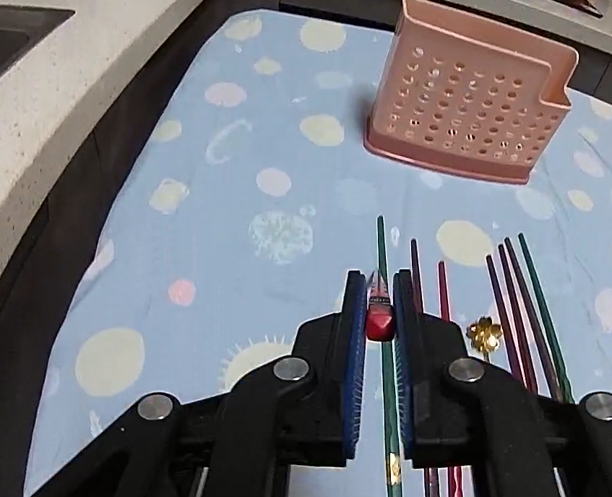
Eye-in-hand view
From where the camera sits, does the surface at (305, 473) lie nearer than the surface at (551, 246)? (yes/no)
yes

how far apart the surface at (446, 262) and the surface at (305, 473)
I need it in mm.
about 205 mm

Can you tell how far the surface at (451, 402) is from the camera (mm)?
about 74 mm

how far the surface at (496, 256) from the surface at (551, 246)
I need it in mm.
about 69 mm

Can you tell how far the surface at (496, 256) is from the camera (mm)?
about 367 mm

